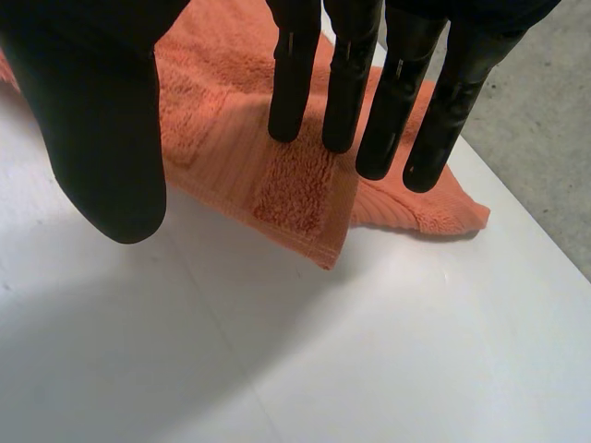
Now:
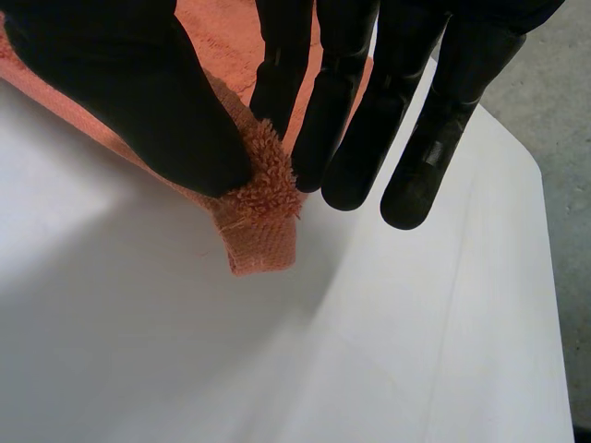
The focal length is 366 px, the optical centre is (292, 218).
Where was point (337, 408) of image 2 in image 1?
out of view
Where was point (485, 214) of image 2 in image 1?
out of view
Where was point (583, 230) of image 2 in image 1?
out of view
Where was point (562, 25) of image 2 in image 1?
out of view
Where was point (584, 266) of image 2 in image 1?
out of view
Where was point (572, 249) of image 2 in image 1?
out of view
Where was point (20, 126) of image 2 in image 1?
[76, 241]
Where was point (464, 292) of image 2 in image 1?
out of view
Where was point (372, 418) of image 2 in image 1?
out of view
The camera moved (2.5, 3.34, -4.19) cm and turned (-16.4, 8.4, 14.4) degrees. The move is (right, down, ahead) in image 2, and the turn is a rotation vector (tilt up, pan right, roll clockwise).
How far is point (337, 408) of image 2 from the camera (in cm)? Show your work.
Same point in image 1: out of view, so can't triangulate
Depth ≈ 16.6 cm
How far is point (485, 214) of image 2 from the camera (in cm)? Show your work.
Same point in image 1: out of view, so can't triangulate
Depth ≈ 35.4 cm
